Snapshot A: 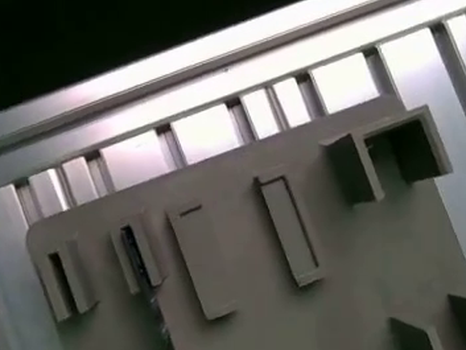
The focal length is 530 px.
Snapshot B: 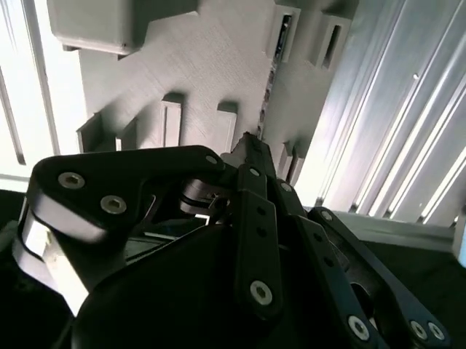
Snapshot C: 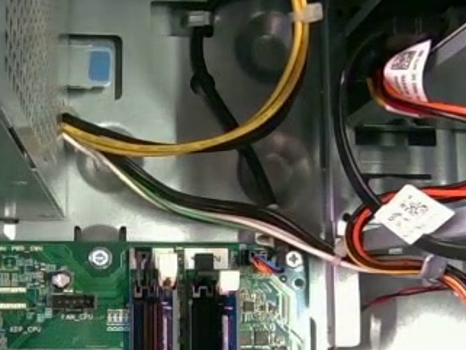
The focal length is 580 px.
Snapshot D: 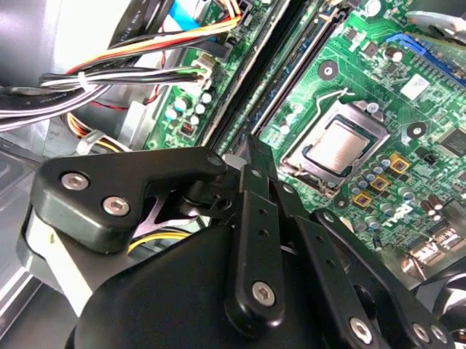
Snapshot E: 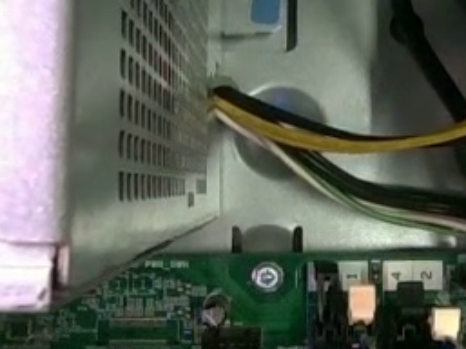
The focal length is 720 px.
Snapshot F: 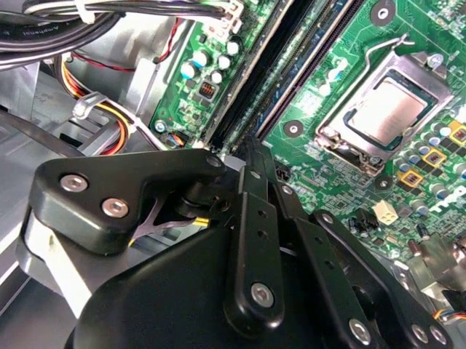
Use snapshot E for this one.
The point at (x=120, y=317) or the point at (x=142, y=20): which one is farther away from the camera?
the point at (x=120, y=317)

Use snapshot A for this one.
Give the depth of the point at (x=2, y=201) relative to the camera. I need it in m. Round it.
0.26 m

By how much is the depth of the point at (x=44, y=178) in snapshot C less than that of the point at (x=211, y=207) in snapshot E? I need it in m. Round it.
0.03 m

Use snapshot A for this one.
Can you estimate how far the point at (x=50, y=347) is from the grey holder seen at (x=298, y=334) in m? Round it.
0.13 m

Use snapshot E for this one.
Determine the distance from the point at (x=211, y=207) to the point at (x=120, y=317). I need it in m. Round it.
0.04 m

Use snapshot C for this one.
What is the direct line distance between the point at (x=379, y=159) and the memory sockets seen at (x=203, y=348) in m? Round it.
0.10 m

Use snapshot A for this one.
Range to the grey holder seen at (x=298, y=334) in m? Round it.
0.27 m

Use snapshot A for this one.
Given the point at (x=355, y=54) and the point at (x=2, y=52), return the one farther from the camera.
the point at (x=2, y=52)

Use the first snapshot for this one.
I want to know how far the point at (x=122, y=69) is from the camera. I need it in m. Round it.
0.27 m

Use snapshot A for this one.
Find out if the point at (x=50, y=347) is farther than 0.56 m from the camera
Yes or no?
no

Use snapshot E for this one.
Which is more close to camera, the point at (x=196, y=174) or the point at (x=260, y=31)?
the point at (x=196, y=174)

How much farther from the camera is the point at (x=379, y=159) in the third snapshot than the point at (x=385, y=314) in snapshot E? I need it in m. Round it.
0.05 m

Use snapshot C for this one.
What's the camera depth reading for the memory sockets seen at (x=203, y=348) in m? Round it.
0.20 m

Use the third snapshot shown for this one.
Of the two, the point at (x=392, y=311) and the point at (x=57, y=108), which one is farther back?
the point at (x=392, y=311)

